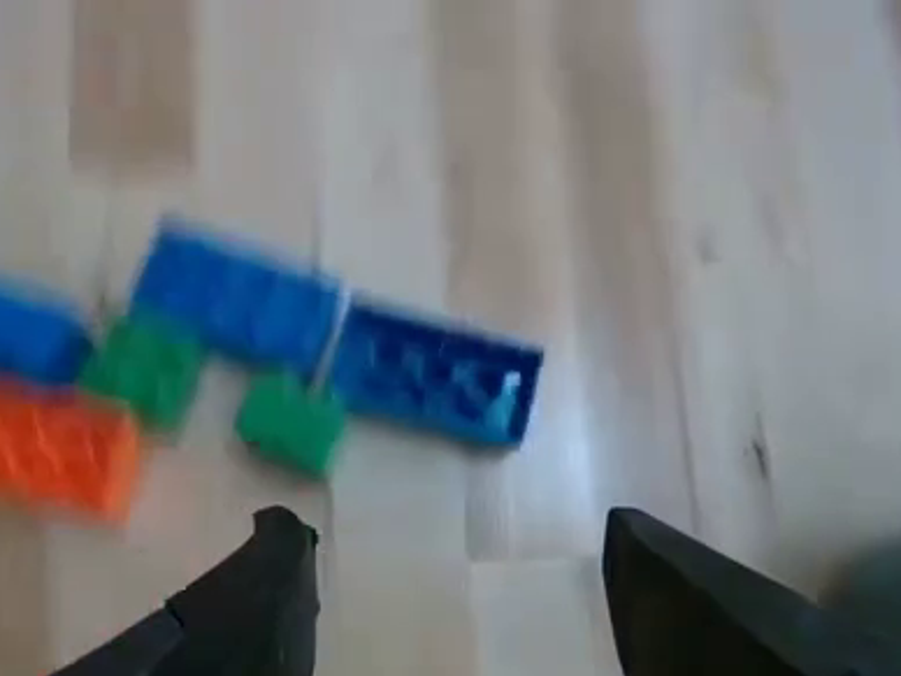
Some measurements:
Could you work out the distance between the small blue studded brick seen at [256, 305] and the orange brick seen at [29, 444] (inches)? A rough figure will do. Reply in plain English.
My estimate is 3 inches.
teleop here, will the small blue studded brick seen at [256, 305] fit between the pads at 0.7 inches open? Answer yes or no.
No.
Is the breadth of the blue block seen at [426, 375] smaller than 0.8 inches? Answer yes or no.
No.
